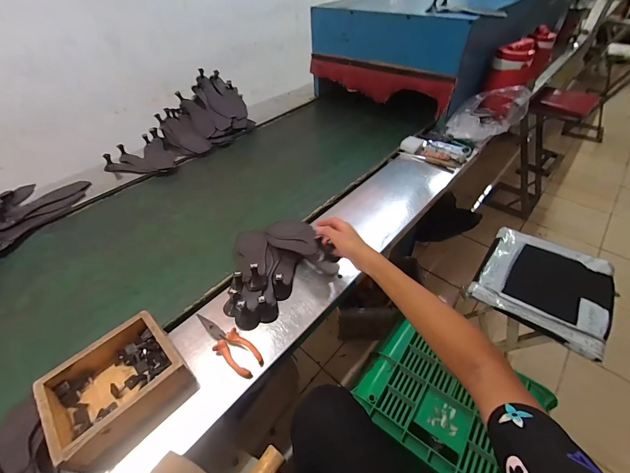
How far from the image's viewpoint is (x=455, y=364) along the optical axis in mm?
407

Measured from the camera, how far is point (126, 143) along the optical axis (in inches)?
65.59

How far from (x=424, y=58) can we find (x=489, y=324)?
3.541ft

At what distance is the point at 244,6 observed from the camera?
1.81m

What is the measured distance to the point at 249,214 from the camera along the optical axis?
0.85m

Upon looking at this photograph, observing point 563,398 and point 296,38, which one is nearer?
point 563,398

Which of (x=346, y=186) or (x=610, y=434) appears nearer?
(x=346, y=186)

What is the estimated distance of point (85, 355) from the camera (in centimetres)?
48.0

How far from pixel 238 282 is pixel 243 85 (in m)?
1.83

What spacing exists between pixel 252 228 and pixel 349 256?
360 mm

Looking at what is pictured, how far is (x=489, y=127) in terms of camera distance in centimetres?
103.5

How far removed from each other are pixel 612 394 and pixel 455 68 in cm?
147.0

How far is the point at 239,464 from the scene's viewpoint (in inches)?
20.12

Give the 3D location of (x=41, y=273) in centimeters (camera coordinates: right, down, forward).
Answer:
(-61.0, 8.3, 64.9)

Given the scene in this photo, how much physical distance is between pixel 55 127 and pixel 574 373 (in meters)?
2.70

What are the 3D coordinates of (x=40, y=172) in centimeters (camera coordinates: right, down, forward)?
(-140.4, -32.6, 148.7)

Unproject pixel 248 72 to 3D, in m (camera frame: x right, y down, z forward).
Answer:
(-0.456, -1.119, 1.992)

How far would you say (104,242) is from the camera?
702 millimetres

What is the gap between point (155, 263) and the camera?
0.69 metres

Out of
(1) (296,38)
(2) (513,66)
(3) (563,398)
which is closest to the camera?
(2) (513,66)

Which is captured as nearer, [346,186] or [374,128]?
[346,186]

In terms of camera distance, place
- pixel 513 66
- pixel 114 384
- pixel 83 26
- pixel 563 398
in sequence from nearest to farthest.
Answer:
pixel 114 384 → pixel 513 66 → pixel 563 398 → pixel 83 26

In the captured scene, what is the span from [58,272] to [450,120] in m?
1.27
